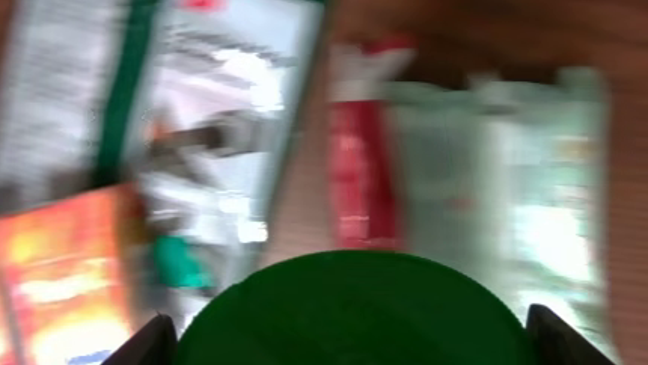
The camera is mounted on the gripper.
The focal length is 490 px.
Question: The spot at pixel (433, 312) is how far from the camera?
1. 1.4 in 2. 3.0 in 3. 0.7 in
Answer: 2.

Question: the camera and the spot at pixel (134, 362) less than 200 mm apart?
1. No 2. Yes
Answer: 2.

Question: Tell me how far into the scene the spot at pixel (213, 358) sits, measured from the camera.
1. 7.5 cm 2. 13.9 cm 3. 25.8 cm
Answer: 1.

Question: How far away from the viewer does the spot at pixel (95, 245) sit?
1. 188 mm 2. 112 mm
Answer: 1.

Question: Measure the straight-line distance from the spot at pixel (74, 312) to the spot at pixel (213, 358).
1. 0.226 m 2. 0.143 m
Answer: 2.

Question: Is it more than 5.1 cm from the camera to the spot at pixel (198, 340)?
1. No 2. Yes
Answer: 2.

